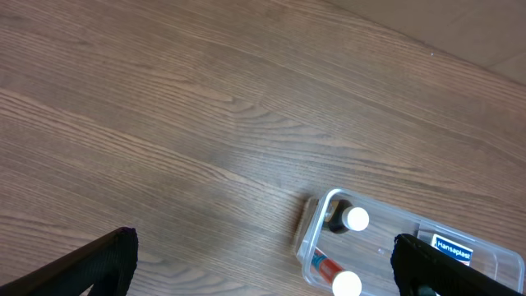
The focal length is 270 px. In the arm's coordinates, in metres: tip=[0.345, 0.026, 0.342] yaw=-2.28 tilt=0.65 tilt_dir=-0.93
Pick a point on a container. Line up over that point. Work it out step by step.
Container: at (358, 249)
Where the gripper would land: (227, 204)
Error right in the picture: about 0.226 m
Error up in the picture: about -0.075 m
Picture right, in the arm's axes = (cos(yaw), sin(yaw)) = (cos(-2.28), sin(-2.28)) = (-0.651, -0.759)
Picture up, in the arm's axes = (-sin(yaw), cos(yaw)) = (0.759, -0.651)
Move = error right * picture right + error up * picture up = 0.226 * (-0.651, -0.759) + (-0.075) * (0.759, -0.651) = (-0.204, -0.123) m
Goal = tip + move = (0.345, 0.026) + (-0.204, -0.123) = (0.141, -0.097) m
Length of the move = sqrt((-0.204)^2 + (-0.123)^2) = 0.238 m
Lined up already (within 0.02 m)? 0.238 >= 0.02, so no
